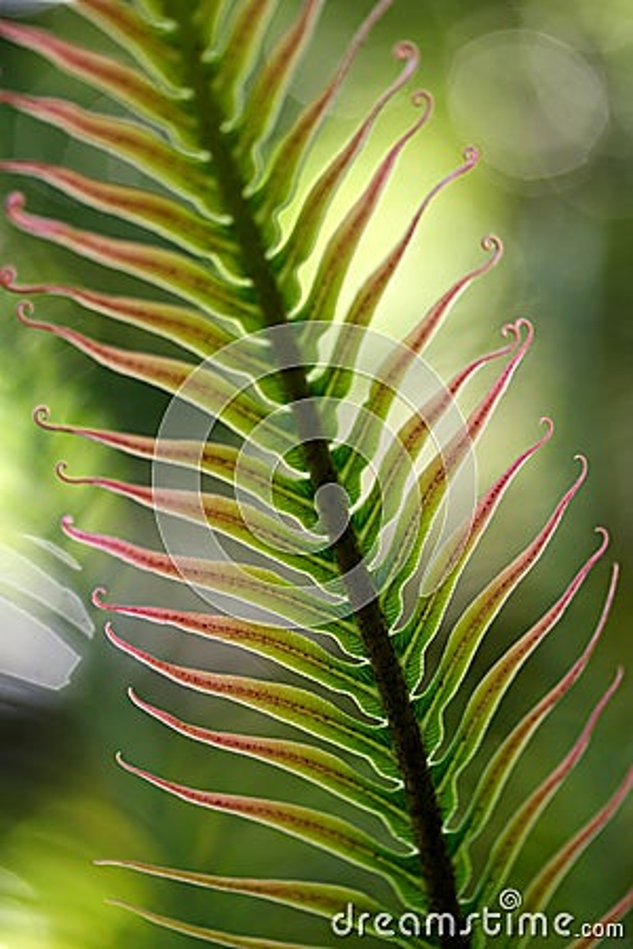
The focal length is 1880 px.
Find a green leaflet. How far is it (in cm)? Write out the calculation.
Pixel: (302, 829)
Opposite edges: (121, 760), (414, 874)
Apparent span = sqrt((414 - 121)^2 + (874 - 760)^2) = 314 px
Actual span ≈ 5.8 cm
Distance = focal length * actual span / apparent span = 1880 * 5.8 / 314 = 34.7 cm
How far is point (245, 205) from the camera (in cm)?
31.5
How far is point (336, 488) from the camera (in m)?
0.33
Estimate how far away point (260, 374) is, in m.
0.33
